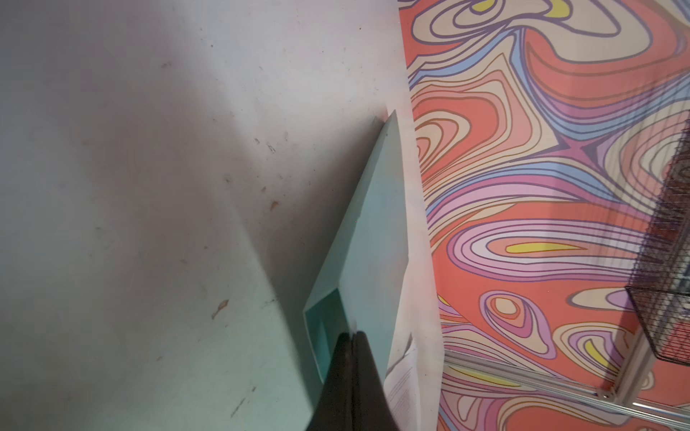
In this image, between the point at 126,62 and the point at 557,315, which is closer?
the point at 126,62

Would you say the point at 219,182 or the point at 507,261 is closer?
the point at 219,182

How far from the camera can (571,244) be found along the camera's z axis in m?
0.533

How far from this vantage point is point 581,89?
1.329 ft

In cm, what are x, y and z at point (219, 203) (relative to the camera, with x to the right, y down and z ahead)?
(-6.6, -0.4, 12.5)

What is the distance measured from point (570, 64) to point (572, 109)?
70 mm

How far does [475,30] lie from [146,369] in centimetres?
56.4

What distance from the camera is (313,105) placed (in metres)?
0.196

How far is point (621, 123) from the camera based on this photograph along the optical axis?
407mm

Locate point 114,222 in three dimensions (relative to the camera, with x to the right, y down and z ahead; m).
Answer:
(-0.086, 0.004, 0.089)

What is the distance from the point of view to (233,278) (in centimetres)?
13.1

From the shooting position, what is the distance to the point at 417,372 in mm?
487

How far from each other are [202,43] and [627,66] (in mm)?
584

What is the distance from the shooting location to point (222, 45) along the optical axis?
5.02 inches

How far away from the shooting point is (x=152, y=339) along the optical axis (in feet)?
0.324

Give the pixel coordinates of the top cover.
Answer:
(373, 242)

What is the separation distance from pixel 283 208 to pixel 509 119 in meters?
0.492

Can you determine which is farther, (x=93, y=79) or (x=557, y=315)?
(x=557, y=315)
